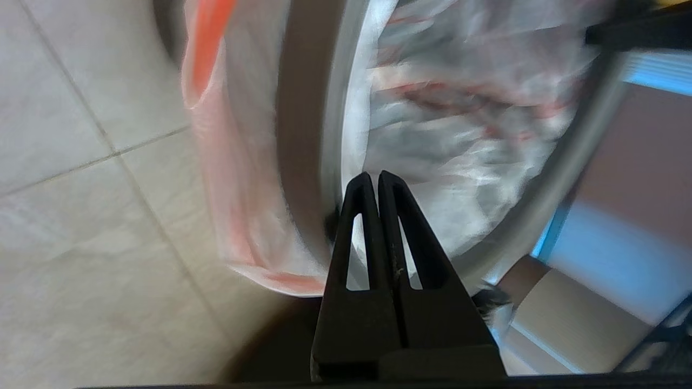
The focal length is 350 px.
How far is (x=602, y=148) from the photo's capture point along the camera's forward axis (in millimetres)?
1058

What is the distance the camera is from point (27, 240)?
0.321 meters

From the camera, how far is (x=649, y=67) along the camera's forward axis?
633 mm

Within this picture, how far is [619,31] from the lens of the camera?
0.669 feet

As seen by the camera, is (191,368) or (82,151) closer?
(82,151)

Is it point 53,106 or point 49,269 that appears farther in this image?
point 49,269

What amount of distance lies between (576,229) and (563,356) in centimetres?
44.0

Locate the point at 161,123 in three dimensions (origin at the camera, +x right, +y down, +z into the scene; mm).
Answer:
(-179, -74, 342)

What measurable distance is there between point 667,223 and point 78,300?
1378 mm

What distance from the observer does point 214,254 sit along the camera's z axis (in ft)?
1.498

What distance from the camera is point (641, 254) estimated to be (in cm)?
110.4

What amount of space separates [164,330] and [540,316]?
121.5 cm

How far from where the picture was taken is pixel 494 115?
0.246 meters

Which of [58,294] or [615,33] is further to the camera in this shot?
[58,294]

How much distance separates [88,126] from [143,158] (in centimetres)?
5.3

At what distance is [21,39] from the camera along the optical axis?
25.9 cm

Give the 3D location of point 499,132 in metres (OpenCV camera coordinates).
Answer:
(0.109, -0.047, 0.246)

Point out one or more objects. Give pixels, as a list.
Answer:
- hoop [302, 134]
